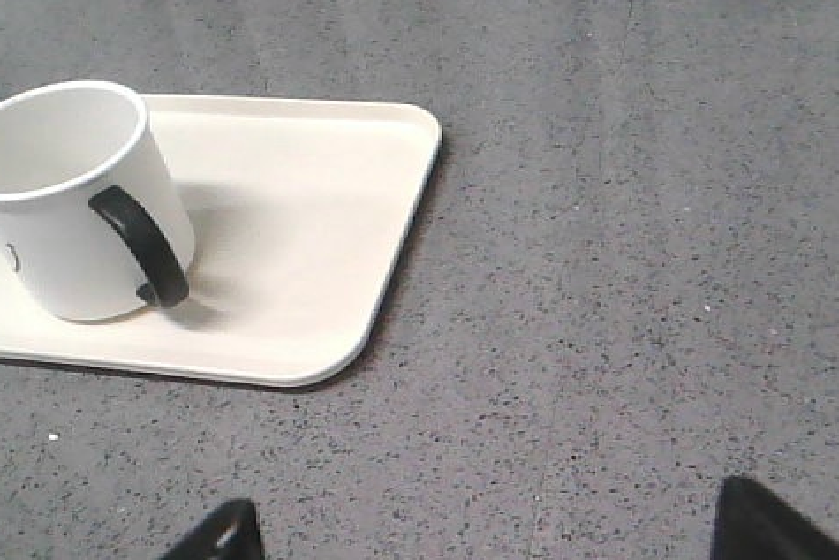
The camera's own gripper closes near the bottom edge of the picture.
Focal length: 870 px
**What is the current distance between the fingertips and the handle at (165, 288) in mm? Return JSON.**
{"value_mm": 324}

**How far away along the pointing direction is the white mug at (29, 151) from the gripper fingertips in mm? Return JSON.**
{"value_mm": 343}

